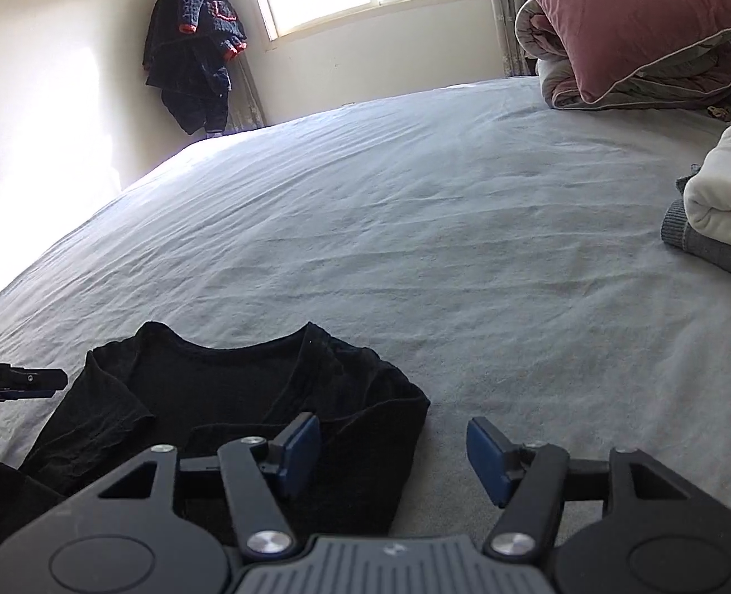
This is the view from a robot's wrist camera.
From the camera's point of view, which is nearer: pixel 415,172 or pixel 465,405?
pixel 465,405

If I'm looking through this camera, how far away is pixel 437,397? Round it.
about 9 inches

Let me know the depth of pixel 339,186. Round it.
about 23 inches

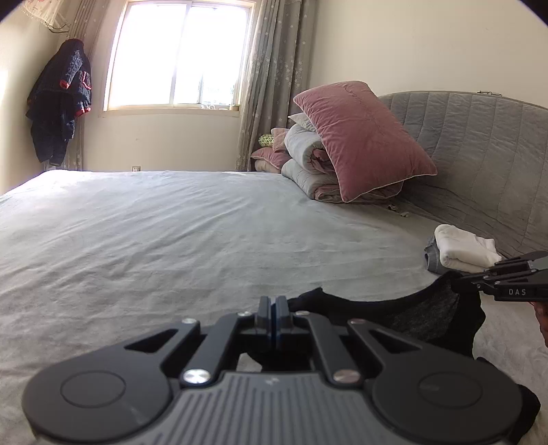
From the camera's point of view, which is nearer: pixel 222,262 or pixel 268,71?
pixel 222,262

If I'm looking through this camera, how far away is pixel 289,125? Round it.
about 94 inches

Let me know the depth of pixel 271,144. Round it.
about 81 inches

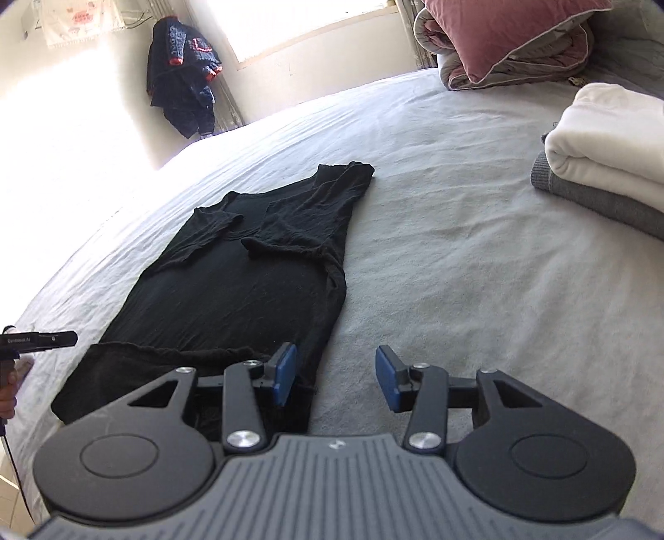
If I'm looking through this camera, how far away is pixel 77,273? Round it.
about 27 inches

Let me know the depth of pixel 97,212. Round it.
about 63 inches

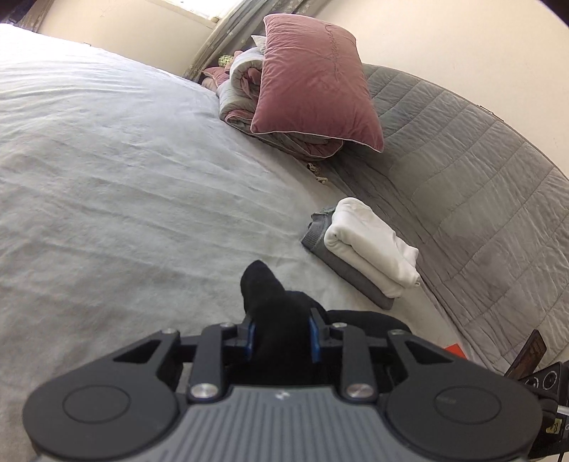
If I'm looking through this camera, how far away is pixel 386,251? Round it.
about 17 inches

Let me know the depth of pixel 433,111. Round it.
about 33 inches

